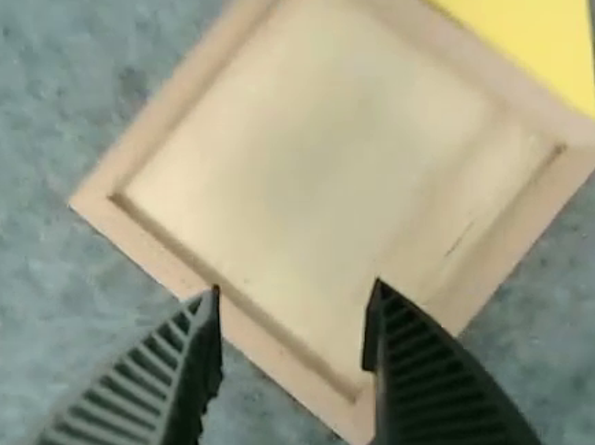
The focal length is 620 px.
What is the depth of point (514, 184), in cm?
18.9
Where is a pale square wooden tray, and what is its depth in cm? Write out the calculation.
Pixel: (329, 163)
Endpoints: (193, 49), (490, 296)
Size in the image = sqrt((490 - 193)**2 + (296 - 49)**2) = 386 px
Physical size ~ 11.8 cm
Depth = focal length * physical size / size in the image = 620 * 11.8 / 386 = 19.0 cm
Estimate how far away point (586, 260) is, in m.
0.18
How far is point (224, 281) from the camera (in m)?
0.20
